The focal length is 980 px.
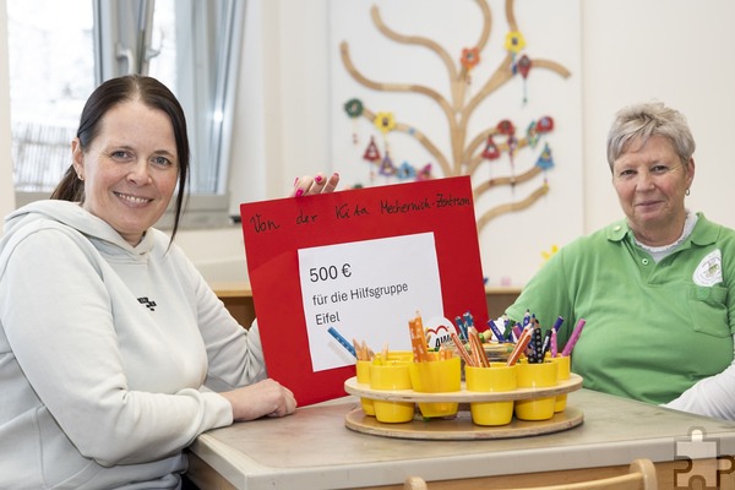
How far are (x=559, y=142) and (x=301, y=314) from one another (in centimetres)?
269

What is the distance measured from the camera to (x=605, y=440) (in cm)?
142

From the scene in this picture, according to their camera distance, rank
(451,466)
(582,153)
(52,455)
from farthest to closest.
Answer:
(582,153) → (52,455) → (451,466)

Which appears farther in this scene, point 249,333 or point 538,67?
point 538,67

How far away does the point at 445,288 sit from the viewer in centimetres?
195

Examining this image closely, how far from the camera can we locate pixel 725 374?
1.99m

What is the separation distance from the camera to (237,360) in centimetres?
200

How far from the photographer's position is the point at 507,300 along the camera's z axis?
3.62 meters

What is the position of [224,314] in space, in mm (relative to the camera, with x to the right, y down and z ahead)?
(-297, 144, 2031)

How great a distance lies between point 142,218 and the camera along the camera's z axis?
177 centimetres

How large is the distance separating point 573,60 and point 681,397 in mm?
2511

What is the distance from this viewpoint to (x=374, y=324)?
6.17ft

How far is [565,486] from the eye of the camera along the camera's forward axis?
1.23 metres

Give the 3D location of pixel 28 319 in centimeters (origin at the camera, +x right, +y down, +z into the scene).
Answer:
(-52, 11, 149)

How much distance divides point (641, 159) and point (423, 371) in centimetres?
106

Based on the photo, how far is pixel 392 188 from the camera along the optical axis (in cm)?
192

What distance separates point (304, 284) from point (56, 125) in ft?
6.85

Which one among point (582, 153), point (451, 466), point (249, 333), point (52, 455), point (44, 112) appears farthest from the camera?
point (582, 153)

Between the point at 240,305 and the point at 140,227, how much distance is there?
1.32 meters

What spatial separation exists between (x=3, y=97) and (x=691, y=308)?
193 cm

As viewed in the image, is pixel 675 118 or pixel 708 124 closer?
pixel 675 118

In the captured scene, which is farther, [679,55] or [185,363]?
[679,55]

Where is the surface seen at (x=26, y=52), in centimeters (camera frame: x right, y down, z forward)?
(-121, -68, 346)
